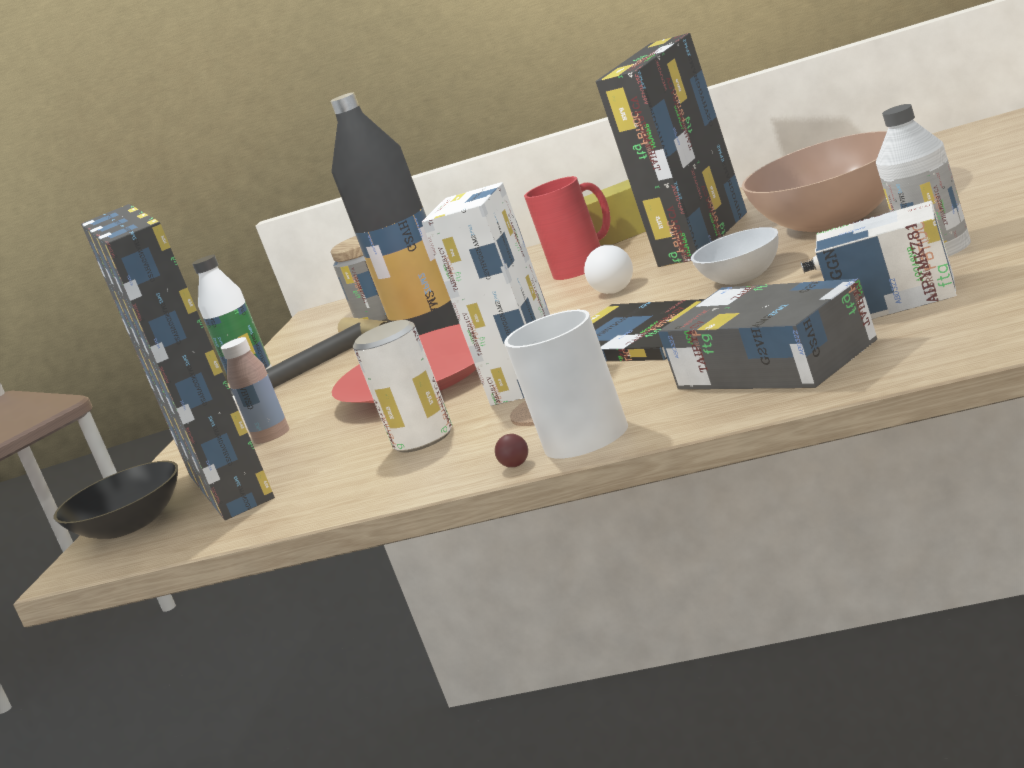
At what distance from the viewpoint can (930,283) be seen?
1750 millimetres

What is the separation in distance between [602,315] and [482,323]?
202 mm

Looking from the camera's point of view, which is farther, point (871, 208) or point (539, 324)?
point (871, 208)

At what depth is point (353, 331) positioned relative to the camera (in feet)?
7.69

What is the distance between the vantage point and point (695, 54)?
2.24 metres

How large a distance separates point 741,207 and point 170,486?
0.80 meters

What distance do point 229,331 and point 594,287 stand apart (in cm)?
47.9

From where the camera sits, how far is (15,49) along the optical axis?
4.67 meters

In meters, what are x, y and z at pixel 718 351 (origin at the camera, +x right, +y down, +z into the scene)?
(0.191, -0.030, 1.715)

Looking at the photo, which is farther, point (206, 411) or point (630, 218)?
point (630, 218)

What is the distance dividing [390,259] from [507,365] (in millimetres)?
353

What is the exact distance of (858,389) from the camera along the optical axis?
5.296 ft

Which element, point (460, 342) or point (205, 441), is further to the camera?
point (460, 342)

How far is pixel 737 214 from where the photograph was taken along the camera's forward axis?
2.28 meters

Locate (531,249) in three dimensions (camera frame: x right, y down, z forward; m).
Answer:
(0.027, -0.183, 2.519)

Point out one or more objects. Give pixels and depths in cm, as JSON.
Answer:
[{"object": "box", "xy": [769, 336], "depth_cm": 166.2}, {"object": "bowl", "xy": [117, 497], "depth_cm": 202.4}]

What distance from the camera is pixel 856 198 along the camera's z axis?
2.05 metres

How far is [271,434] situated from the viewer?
208.8 centimetres
